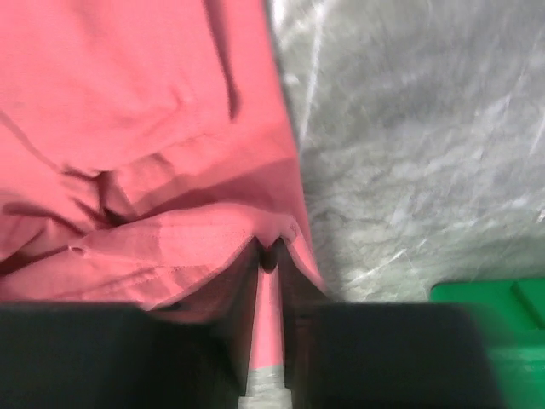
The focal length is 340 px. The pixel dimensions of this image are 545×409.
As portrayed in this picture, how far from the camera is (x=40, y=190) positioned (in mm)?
192

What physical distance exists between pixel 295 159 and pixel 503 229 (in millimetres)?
142

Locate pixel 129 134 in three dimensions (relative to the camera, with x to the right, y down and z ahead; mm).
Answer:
(-77, -35, 171)

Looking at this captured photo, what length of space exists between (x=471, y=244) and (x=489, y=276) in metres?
0.036

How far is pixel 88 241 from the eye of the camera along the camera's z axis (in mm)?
199

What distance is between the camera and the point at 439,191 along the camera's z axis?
0.644 ft

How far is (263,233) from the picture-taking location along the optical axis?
0.495 feet

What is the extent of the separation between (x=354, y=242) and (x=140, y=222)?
133 mm

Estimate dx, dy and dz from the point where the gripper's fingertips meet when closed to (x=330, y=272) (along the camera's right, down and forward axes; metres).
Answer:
(0.041, 0.030, 0.086)

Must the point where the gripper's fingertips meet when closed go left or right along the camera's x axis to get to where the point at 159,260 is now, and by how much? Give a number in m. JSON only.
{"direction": "left", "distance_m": 0.064}

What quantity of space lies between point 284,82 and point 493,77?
0.331ft

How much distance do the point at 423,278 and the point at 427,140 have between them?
10.7cm

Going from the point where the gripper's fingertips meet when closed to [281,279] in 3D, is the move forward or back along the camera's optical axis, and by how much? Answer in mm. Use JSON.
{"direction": "back", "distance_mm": 52}

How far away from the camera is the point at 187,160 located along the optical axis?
0.189 meters

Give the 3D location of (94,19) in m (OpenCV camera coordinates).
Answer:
(-0.082, -0.081, 0.146)

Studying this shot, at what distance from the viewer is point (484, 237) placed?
21.4 cm

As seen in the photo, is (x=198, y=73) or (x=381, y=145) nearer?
(x=198, y=73)

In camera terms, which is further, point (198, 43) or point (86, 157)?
point (86, 157)

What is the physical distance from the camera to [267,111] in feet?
0.567

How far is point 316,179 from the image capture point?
194mm

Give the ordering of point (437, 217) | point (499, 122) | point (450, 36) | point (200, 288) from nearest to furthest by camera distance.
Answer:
point (200, 288) < point (450, 36) < point (499, 122) < point (437, 217)

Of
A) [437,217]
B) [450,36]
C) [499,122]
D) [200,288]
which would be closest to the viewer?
[200,288]

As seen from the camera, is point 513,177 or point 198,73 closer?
point 198,73

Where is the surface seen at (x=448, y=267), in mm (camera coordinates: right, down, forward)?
(117, 45, 230)

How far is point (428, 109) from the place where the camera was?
0.169 m

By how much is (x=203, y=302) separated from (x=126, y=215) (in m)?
0.143

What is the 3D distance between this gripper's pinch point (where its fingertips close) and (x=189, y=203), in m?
0.070
